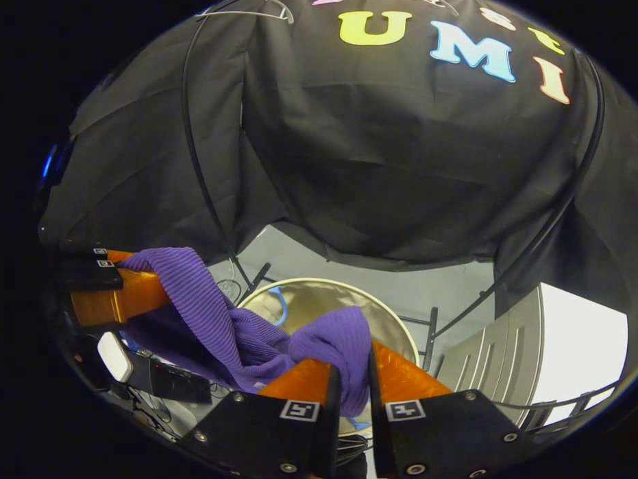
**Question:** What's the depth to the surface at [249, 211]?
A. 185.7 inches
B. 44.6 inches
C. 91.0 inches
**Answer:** B. 44.6 inches

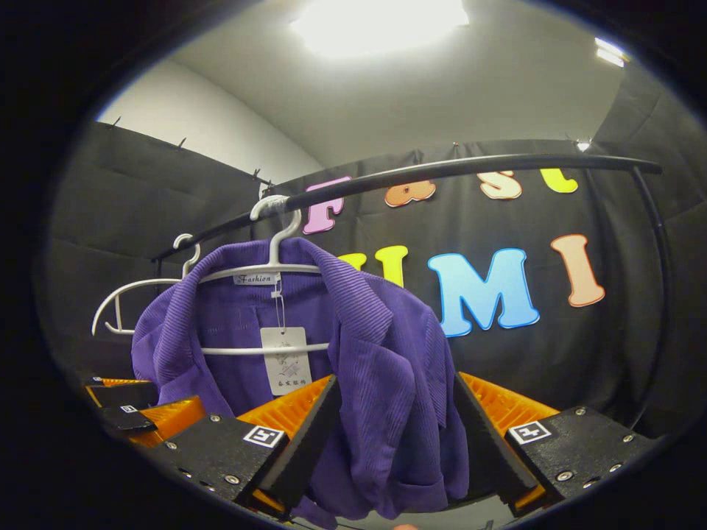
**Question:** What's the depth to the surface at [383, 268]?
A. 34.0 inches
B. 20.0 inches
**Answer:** A. 34.0 inches

